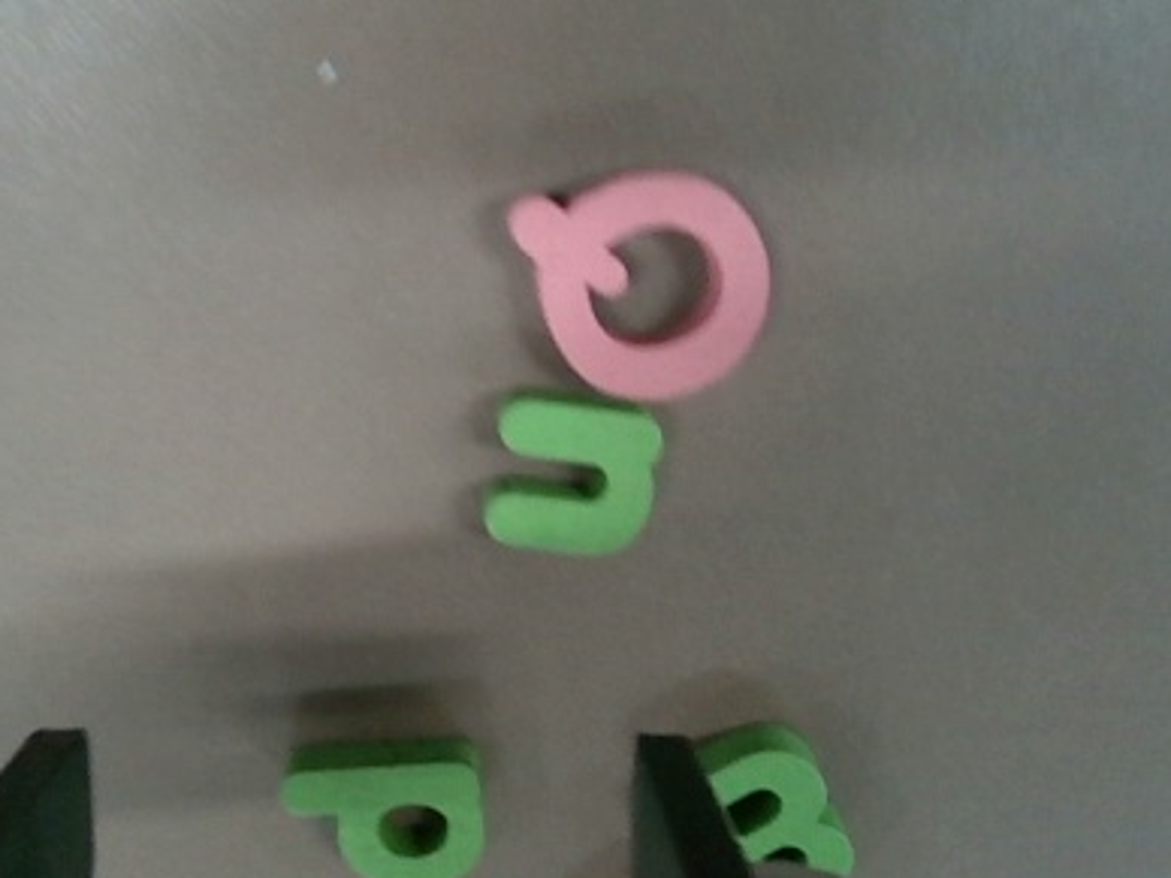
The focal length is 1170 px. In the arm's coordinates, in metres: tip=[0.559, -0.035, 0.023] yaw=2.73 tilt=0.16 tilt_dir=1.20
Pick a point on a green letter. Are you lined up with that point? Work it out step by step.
Green letter: at (396, 807)
Spot straight below the gripper: (368, 709)
Error right in the image ≈ 0.004 m
Error up in the image ≈ -0.018 m
Image right, in the arm's axes = (cos(yaw), sin(yaw)) = (cos(2.73), sin(2.73)) = (-0.916, 0.400)
Image up, in the arm's axes = (-sin(yaw), cos(yaw)) = (-0.400, -0.916)
Move = error right × image right + error up × image up = 0.004 × (-0.916, 0.400) + (-0.018) × (-0.400, -0.916) = (0.004, 0.018) m
New position = tip + move = (0.559, -0.035) + (0.004, 0.018) = (0.563, -0.017) m
Distance to move = √(0.004² + 0.018²) = 0.018 m
Lined up (within 0.02 m)? 0.018 < 0.02, so yes
